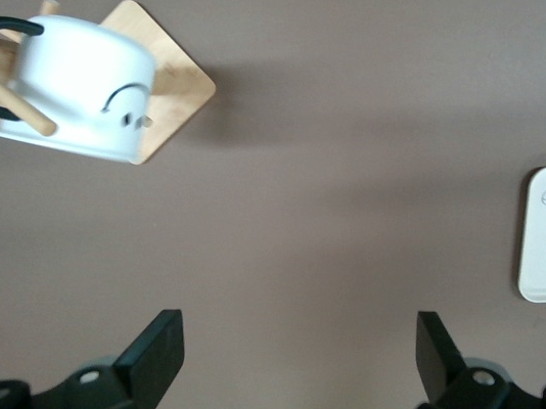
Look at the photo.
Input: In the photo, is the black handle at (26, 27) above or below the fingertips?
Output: above
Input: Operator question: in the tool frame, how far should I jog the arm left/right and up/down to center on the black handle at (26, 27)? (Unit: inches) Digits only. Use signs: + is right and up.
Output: [-7.5, 6.2]
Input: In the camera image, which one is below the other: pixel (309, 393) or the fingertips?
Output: pixel (309, 393)
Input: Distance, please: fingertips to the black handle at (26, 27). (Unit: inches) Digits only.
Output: 10.7
